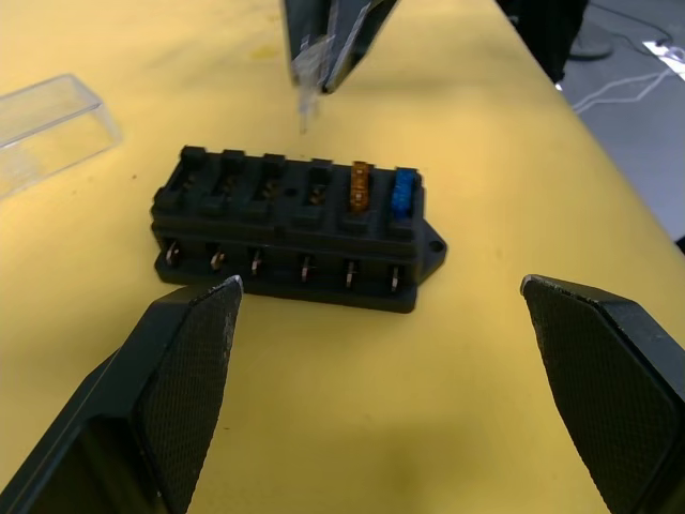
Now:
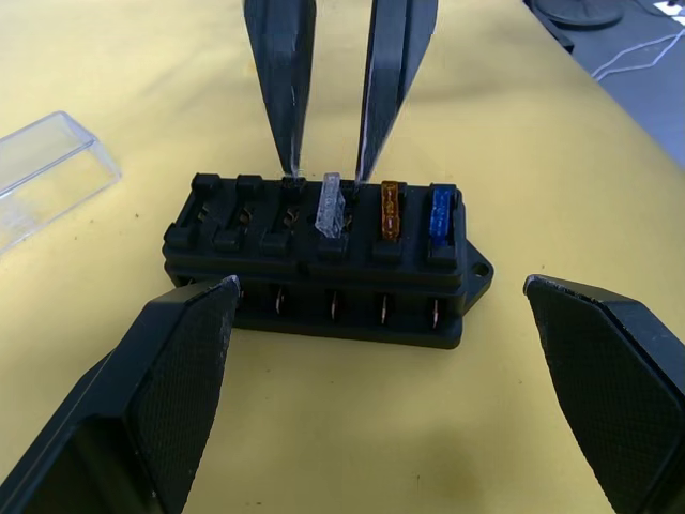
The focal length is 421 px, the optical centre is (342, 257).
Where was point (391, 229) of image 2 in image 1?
[358, 202]
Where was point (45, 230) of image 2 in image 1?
[46, 181]
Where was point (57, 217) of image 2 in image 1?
[58, 171]
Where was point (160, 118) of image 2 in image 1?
[162, 91]
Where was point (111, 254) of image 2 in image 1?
[107, 208]
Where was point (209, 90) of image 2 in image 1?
[211, 71]
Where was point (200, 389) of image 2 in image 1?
on the gripper
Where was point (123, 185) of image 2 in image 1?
[123, 148]
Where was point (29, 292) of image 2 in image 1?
[27, 235]
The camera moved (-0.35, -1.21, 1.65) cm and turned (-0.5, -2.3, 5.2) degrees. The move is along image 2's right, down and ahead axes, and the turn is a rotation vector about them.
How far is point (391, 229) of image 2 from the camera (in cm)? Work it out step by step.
Match in image 1: (358, 202)
Lens distortion: small
Without the rotation = (358, 202) rotated by (0.5, 2.3, -5.2) degrees = (370, 196)
Parallax in y = 196 - 229 = -33 px
Pixels from centre = 196 - 257 = -61 px
Depth = (focal length * move down - pixels from centre * move ahead) / parallax = (421 * (-1.21) - (-61) * 1.65) / (-33) = (-509.41 - (-100.65)) / (-33) = -408.76 / (-33) = 12.4 cm
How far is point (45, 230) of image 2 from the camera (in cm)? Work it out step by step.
Match in image 1: (46, 181)
Lens distortion: small
Without the rotation = (46, 181) rotated by (0.5, 2.3, -5.2) degrees = (65, 205)
Parallax in y = 205 - 230 = -25 px
Pixels from centre = 205 - 257 = -52 px
Depth = (focal length * move down - pixels from centre * move ahead) / parallax = (421 * (-1.21) - (-52) * 1.65) / (-25) = (-509.41 - (-85.8)) / (-25) = -423.61 / (-25) = 16.9 cm
